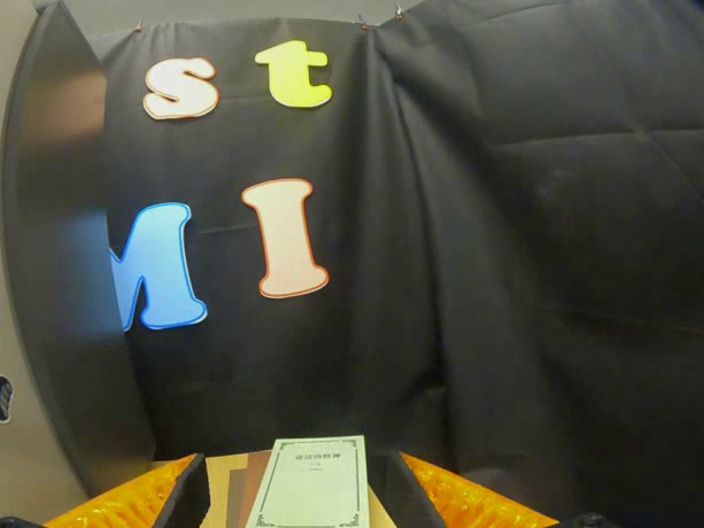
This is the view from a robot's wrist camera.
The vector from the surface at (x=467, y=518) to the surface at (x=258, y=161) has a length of 851 mm.
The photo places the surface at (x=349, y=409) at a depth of 837 mm.
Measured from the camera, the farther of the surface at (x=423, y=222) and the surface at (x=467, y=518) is the surface at (x=423, y=222).
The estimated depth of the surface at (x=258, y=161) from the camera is 811 mm.
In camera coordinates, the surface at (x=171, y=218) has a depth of 716 mm.
